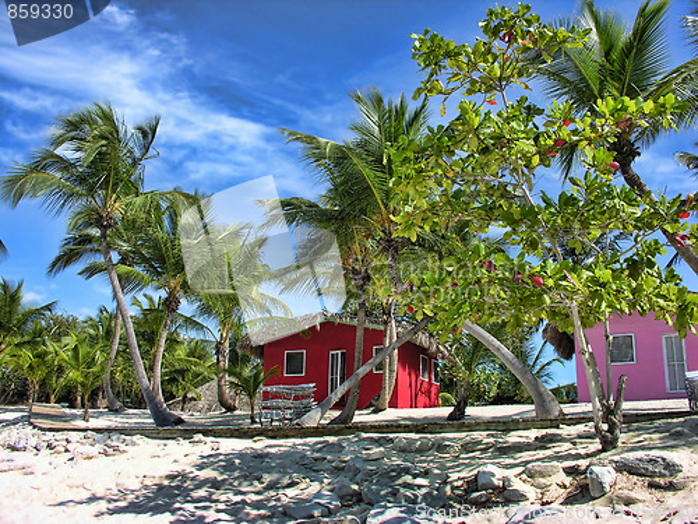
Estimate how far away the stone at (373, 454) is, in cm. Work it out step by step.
Edges: (361, 457), (385, 451)
Physical size ~ 31.4 cm
Apparent size = sqrt((385 - 361)**2 + (457 - 451)**2) = 25 px
Focal length ~ 530 px
Depth = focal length * physical size / apparent size = 530 * 31.4 / 25 = 665.7 cm
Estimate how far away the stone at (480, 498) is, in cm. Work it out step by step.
Edges: (467, 499), (490, 497)
Physical size ~ 21.1 cm
Apparent size = sqrt((490 - 467)**2 + (499 - 497)**2) = 23 px
Depth = focal length * physical size / apparent size = 530 * 21.1 / 23 = 486.2 cm
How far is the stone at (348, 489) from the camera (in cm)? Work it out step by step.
Edges: (333, 491), (360, 491)
Physical size ~ 29.8 cm
Apparent size = 360 - 333 = 27 px
Depth = focal length * physical size / apparent size = 530 * 29.8 / 27 = 585.0 cm
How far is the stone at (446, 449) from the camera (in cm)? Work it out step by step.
Edges: (436, 447), (460, 450)
Physical size ~ 29.6 cm
Apparent size = sqrt((460 - 436)**2 + (450 - 447)**2) = 24 px
Depth = focal length * physical size / apparent size = 530 * 29.6 / 24 = 653.7 cm
